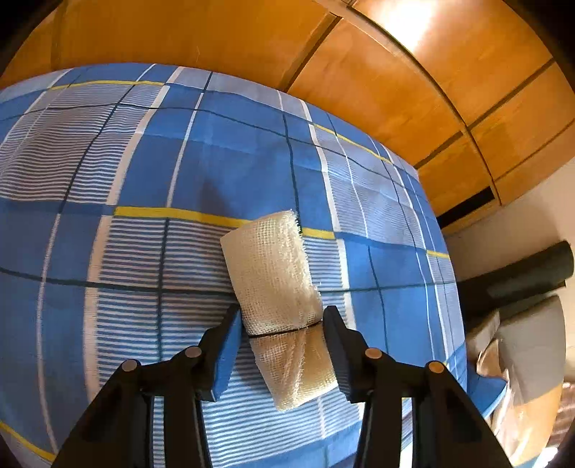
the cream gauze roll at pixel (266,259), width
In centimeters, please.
Close to 4.4 cm.
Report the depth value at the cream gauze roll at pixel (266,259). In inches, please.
It's about 4.6 in away.
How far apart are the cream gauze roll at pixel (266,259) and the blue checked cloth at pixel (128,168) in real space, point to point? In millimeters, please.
I get 116 mm.
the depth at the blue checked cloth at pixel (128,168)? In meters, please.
Close to 0.119 m.
